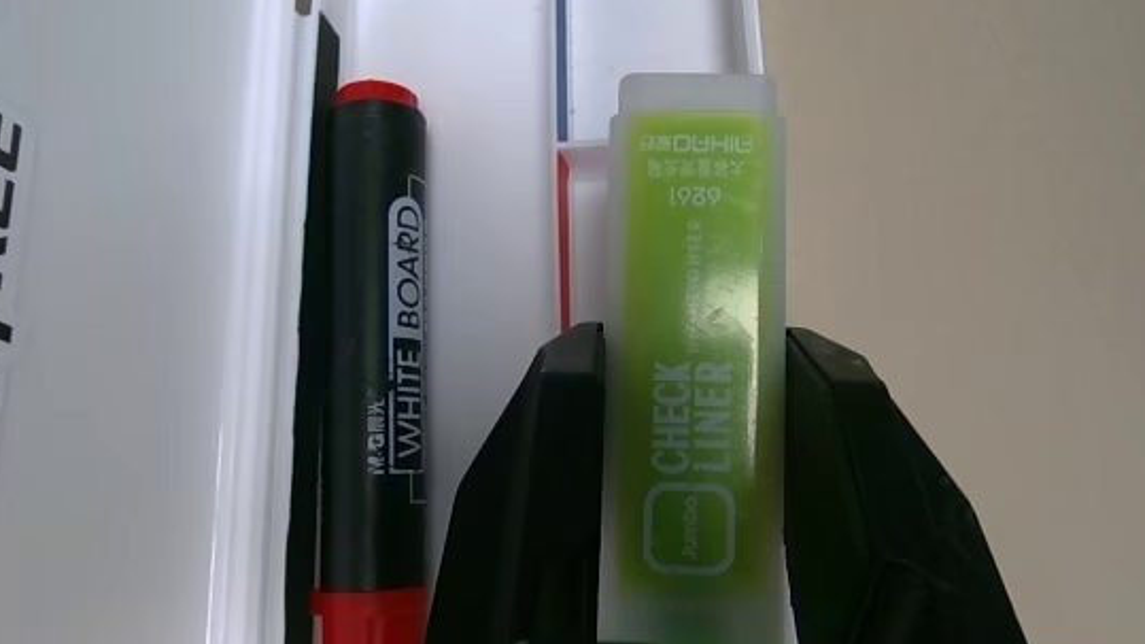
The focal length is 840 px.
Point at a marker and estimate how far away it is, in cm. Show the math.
Position in the image: (372, 523)
Edges: (323, 437), (423, 437)
Apparent size = 423 - 323 = 100 px
True size ≈ 1.7 cm
Depth = focal length · true size / apparent size = 840 · 1.7 / 100 = 14.3 cm
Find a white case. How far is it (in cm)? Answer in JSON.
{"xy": [128, 28], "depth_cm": 13.5}
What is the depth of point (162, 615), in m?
0.13
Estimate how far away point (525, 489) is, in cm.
8.2
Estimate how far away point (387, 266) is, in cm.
15.1
